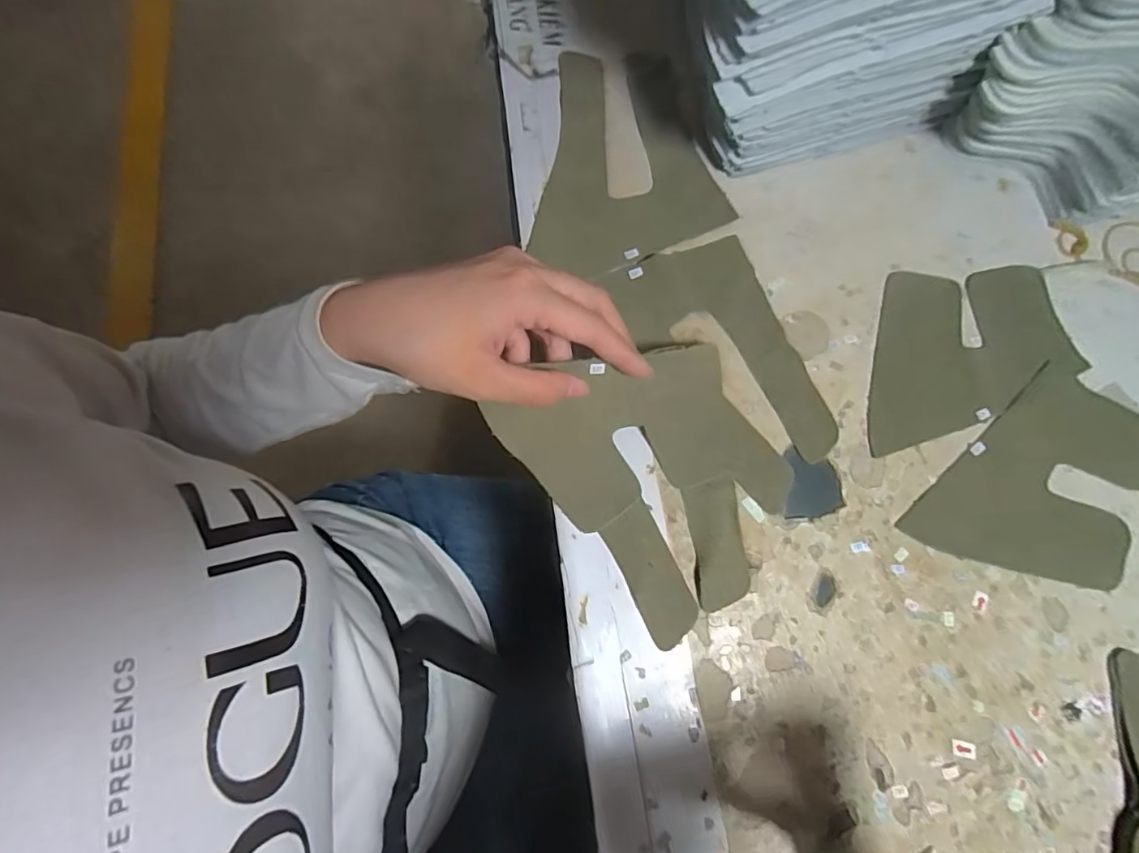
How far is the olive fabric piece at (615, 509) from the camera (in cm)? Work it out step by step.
Opposite edges: (559, 364), (735, 601)
Physical span ≈ 15.6 cm
Span in the image = √((735 − 559)² + (601 − 364)²) = 295 px
Focal length ≈ 560 px
Distance = focal length × physical span ÷ span in the image = 560 × 15.6 ÷ 295 = 29.6 cm
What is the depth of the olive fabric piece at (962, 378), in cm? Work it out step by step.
Opposite edges: (872, 365), (1089, 365)
Physical span ≈ 12.9 cm
Span in the image = 1089 − 872 = 217 px
Distance = focal length × physical span ÷ span in the image = 560 × 12.9 ÷ 217 = 33.3 cm
